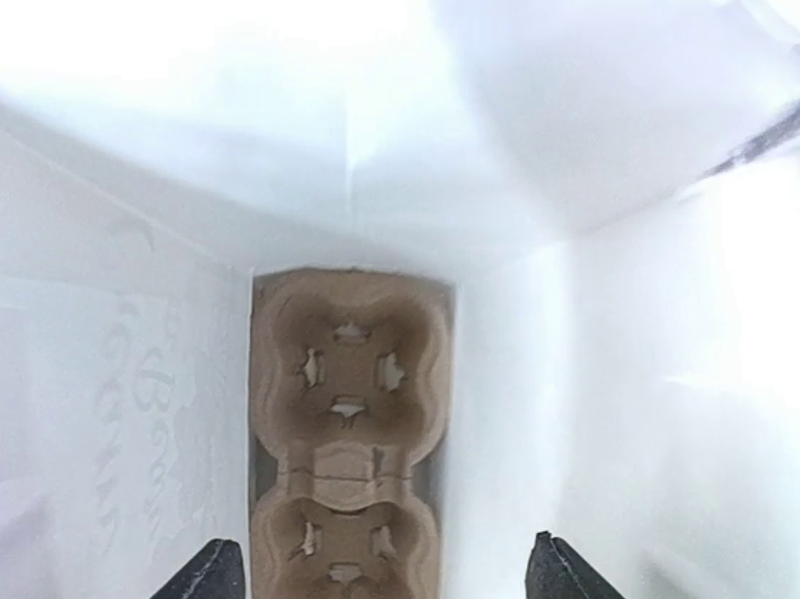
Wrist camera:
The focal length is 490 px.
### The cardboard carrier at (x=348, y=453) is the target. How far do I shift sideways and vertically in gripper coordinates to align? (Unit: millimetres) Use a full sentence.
Aligning the claw with the cardboard carrier at (x=348, y=453) in the end effector's frame takes 20 mm to the left and 88 mm down.

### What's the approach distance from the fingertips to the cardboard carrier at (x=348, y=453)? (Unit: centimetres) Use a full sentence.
Along the gripper's pointing direction, the cardboard carrier at (x=348, y=453) lies ahead of the fingertips by 13.6 cm.

